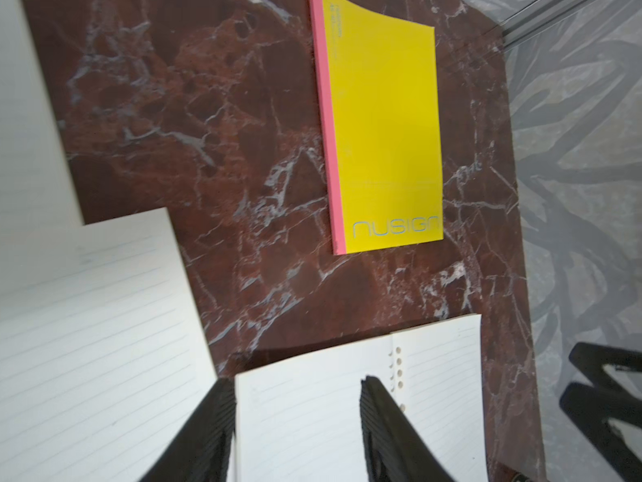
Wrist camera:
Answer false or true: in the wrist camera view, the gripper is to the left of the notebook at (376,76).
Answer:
true
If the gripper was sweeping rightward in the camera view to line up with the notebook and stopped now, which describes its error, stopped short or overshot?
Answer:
stopped short
